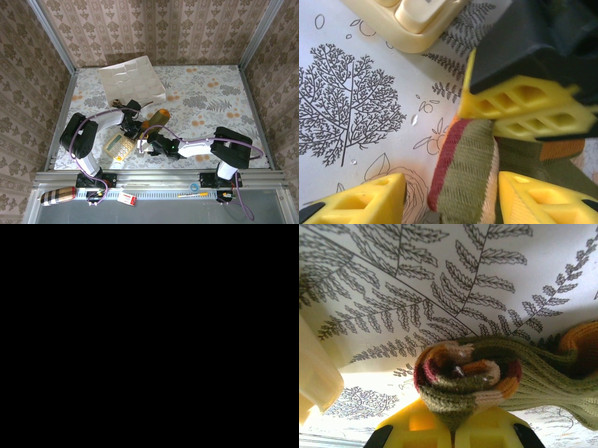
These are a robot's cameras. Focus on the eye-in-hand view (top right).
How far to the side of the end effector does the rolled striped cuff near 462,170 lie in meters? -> 0.005 m right
